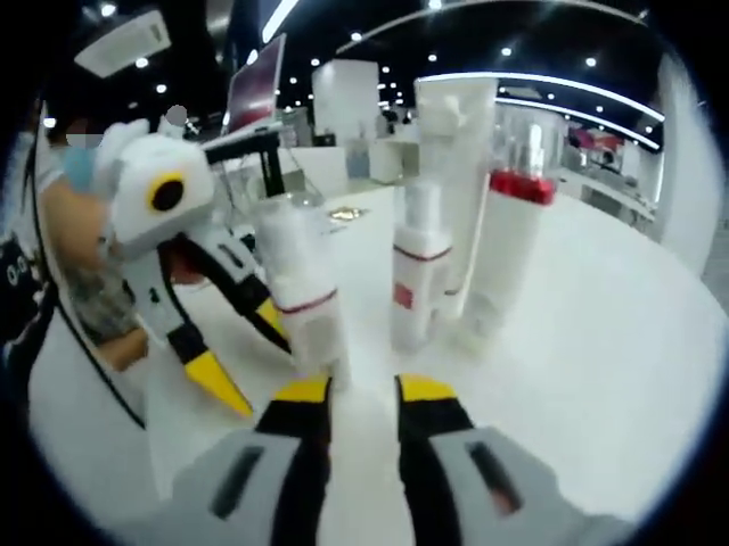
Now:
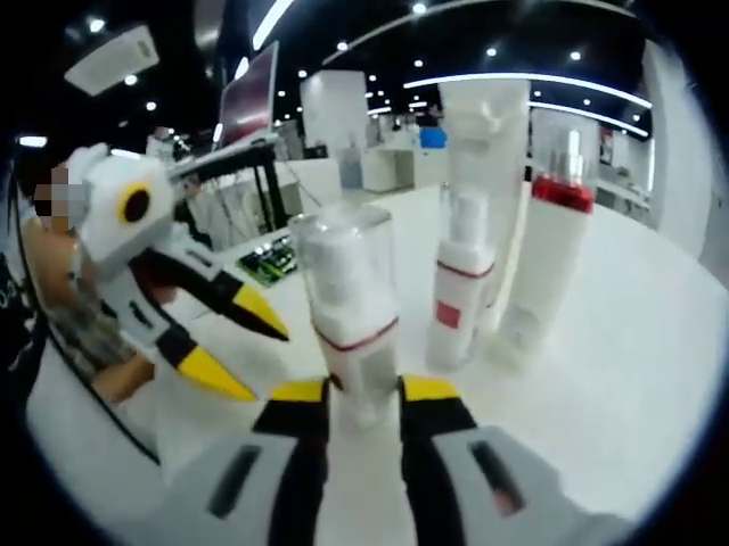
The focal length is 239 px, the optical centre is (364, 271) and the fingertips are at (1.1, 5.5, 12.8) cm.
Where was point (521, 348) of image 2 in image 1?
[480, 334]
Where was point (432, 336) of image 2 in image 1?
[394, 317]
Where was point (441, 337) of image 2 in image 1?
[401, 318]
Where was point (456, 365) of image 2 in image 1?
[416, 346]
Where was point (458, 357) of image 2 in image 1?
[417, 338]
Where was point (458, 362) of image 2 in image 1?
[418, 343]
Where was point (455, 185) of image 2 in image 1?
[421, 176]
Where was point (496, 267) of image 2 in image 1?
[453, 254]
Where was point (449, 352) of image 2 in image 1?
[409, 333]
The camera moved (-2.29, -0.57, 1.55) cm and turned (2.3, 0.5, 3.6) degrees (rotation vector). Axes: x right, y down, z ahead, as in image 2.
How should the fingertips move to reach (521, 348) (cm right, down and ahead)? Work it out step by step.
Match in image 1: (480, 334)
Lens distortion: too large to triangulate
Depth ≈ 12.9 cm
Right of the camera ≈ 10.5 cm
Down from the camera ≈ 5.2 cm
Offset = (right, down, depth) - fingertips = (10.5, 5.2, 12.9) - (1.1, 5.5, 12.8) = (9.4, -0.3, 0.1) cm
Between the fingers? no
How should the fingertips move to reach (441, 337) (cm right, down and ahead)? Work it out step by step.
Match in image 1: (401, 318)
Lens distortion: too large to triangulate
Depth ≈ 13.9 cm
Right of the camera ≈ 4.8 cm
Down from the camera ≈ 4.1 cm
Offset = (right, down, depth) - fingertips = (4.8, 4.1, 13.9) - (1.1, 5.5, 12.8) = (3.7, -1.4, 1.1) cm
Between the fingers? maybe
